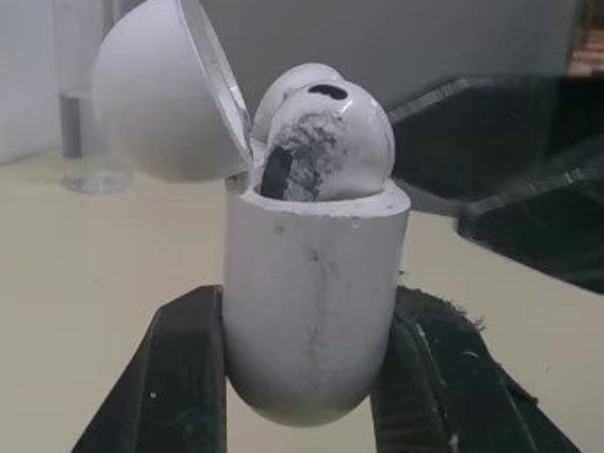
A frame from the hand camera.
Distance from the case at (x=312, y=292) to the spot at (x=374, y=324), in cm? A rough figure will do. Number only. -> 1
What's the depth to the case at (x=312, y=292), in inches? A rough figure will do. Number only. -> 3
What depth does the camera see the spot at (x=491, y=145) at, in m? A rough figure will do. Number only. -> 0.15
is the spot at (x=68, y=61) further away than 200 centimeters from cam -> No
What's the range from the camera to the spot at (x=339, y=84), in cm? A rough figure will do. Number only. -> 8
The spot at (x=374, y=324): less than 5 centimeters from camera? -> No
